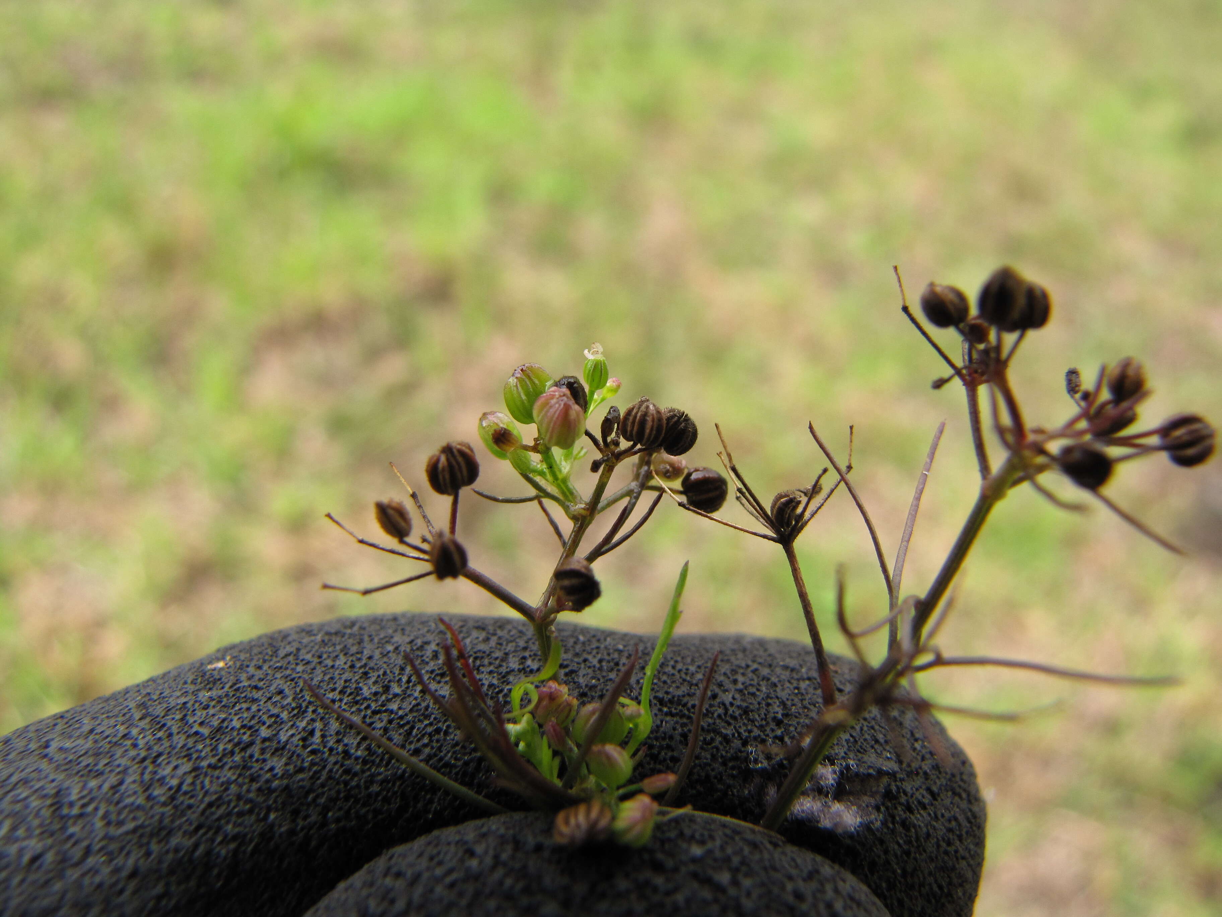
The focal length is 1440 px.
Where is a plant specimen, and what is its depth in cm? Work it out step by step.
Location: (649, 450)
Edge pixels: (331, 707), (1187, 413)
Span in the image = sqrt((1187 - 331)**2 + (707 - 413)**2) = 905 px
Actual span ~ 3.5 cm
Depth = focal length * actual span / span in the image = 1440 * 3.5 / 905 = 5.6 cm
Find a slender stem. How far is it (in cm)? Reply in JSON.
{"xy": [1050, 670], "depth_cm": 4.9}
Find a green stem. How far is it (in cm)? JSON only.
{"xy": [967, 538], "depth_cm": 5.3}
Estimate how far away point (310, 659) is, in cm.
6.8
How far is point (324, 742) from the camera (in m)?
0.064
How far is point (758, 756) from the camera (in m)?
0.066
